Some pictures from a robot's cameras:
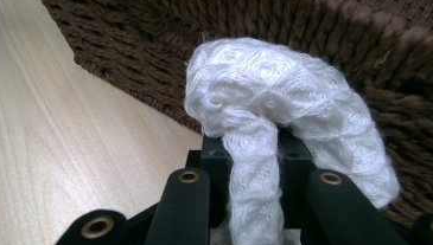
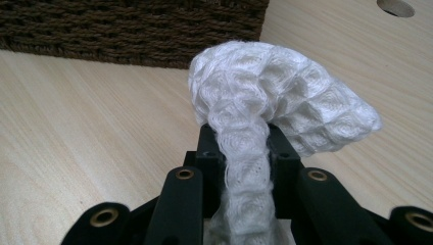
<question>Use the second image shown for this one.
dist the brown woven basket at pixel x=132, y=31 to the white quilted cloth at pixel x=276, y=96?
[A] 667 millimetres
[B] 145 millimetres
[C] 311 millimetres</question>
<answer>[B] 145 millimetres</answer>
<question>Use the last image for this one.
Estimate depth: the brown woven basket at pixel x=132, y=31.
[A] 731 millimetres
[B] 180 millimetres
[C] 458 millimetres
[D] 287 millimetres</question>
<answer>[B] 180 millimetres</answer>
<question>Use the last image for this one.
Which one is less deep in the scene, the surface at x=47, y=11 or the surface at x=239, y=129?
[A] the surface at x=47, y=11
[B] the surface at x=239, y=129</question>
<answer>[B] the surface at x=239, y=129</answer>
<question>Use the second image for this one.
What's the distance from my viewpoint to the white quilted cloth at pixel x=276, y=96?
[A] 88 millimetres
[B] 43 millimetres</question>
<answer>[A] 88 millimetres</answer>
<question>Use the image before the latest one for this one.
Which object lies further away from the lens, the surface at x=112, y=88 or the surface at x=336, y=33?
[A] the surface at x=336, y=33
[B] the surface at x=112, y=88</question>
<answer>[B] the surface at x=112, y=88</answer>
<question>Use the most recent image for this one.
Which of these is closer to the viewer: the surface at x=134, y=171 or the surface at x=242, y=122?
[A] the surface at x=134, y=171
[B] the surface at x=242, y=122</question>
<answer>[B] the surface at x=242, y=122</answer>
